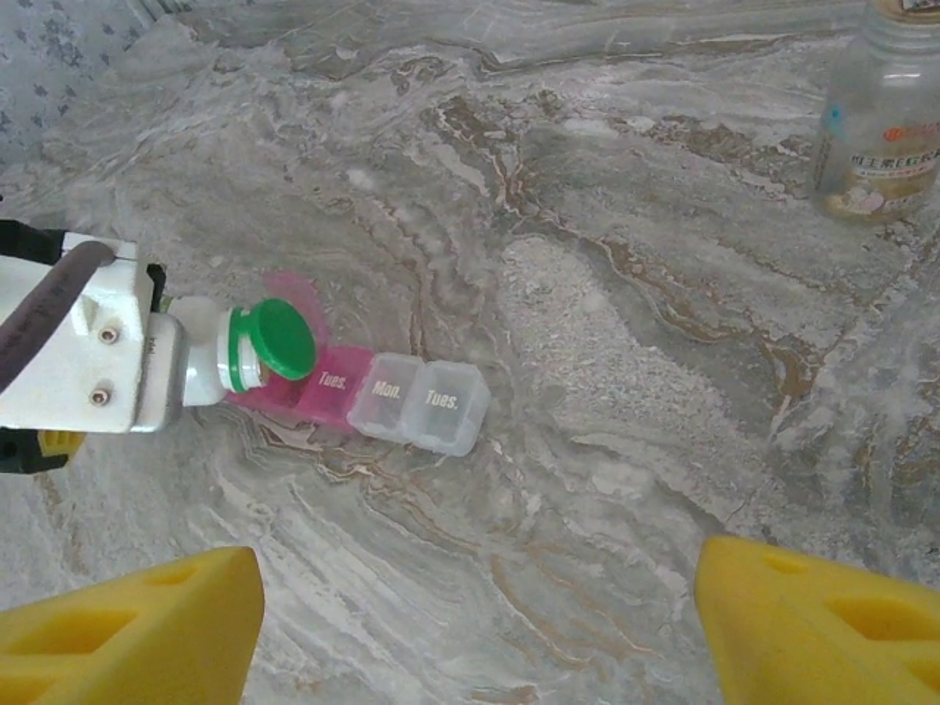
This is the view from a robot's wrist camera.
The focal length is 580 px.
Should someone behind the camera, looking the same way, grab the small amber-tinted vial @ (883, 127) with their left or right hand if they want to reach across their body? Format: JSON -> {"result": "left"}
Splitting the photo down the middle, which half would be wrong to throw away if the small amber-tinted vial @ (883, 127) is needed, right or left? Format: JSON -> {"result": "right"}
